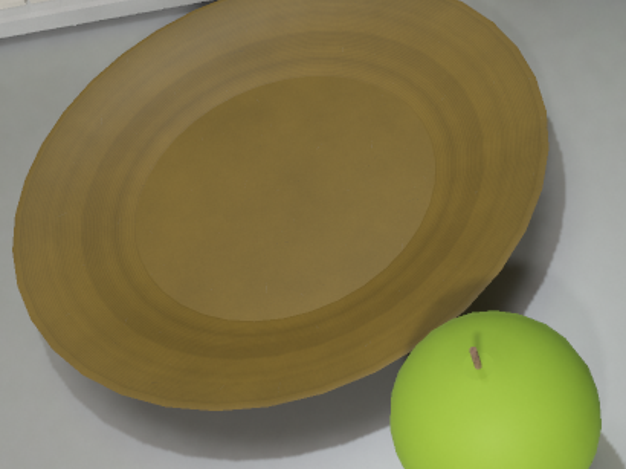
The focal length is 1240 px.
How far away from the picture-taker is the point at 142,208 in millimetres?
579

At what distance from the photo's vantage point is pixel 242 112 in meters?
0.600

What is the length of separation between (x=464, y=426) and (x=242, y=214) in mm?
194

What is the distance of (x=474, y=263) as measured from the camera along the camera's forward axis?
49.2 cm

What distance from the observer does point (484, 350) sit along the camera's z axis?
408 millimetres

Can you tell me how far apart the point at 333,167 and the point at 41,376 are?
158mm

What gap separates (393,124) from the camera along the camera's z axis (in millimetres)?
568

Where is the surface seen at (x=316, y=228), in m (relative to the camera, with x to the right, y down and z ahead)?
(0.002, -0.003, 0.543)

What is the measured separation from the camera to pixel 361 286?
51.7 cm

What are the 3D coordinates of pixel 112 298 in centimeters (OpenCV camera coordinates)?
(-8.7, 2.8, 54.2)

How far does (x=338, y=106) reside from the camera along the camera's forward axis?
58.5cm

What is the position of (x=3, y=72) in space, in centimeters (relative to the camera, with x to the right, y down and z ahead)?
(-16.8, -8.8, 67.5)

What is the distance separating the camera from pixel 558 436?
398 mm

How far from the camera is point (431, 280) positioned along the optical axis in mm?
498
